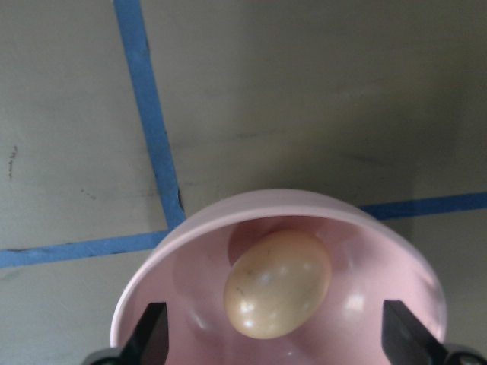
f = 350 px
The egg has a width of 6 cm.
